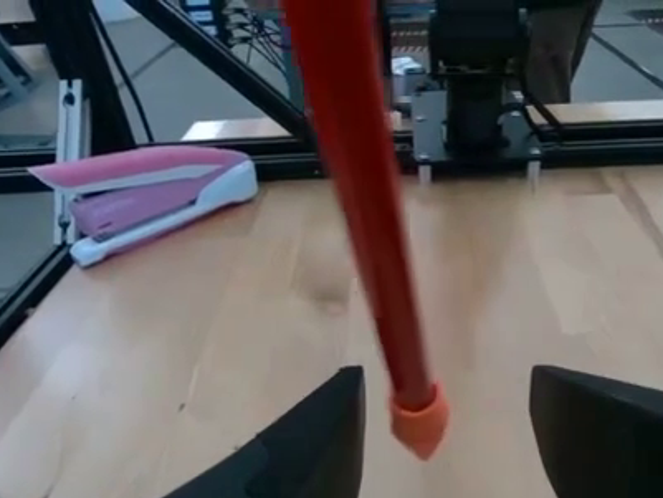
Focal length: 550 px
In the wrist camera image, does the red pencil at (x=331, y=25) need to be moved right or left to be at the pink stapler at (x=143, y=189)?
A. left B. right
A
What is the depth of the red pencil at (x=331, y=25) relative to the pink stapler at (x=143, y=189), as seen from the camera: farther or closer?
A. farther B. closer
B
